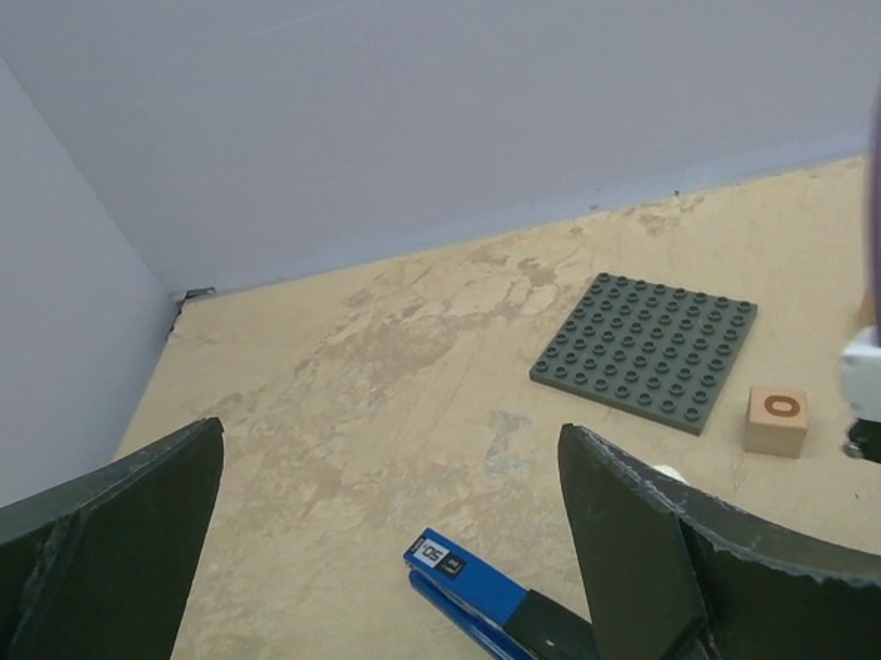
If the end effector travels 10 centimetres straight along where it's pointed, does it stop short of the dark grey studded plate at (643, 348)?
Yes
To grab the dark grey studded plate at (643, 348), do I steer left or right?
right
